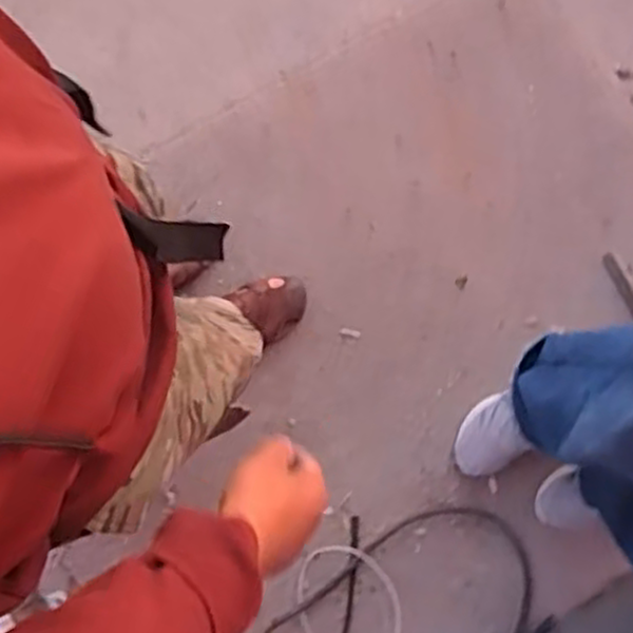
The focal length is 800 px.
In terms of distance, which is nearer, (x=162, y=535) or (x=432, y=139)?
(x=162, y=535)

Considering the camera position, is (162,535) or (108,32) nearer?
(162,535)

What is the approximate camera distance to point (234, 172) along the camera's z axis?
142.7 cm

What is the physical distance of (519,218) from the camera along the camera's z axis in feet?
4.75

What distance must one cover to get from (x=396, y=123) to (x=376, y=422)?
1.769ft

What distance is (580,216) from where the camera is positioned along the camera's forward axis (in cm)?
145.5

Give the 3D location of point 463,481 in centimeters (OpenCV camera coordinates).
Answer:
(25.2, 28.1, 143.5)

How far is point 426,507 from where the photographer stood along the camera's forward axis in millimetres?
1431

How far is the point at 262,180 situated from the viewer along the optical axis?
4.704 ft

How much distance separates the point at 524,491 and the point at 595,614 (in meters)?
0.32

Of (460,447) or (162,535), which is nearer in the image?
(162,535)

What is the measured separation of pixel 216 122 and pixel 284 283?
0.32 m

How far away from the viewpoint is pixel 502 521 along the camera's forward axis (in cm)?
142.5

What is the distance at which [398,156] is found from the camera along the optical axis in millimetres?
1454

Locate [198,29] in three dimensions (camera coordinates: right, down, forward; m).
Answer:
(-0.219, -0.535, 1.444)

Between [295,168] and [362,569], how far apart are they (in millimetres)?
702

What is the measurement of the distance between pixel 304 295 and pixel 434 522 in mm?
445

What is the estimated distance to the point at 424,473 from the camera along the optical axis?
143.8 centimetres

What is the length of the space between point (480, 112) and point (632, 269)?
0.40m

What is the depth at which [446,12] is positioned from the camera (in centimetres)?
148.4

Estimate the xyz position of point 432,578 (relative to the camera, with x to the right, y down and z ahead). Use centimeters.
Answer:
(19.3, 43.8, 141.8)
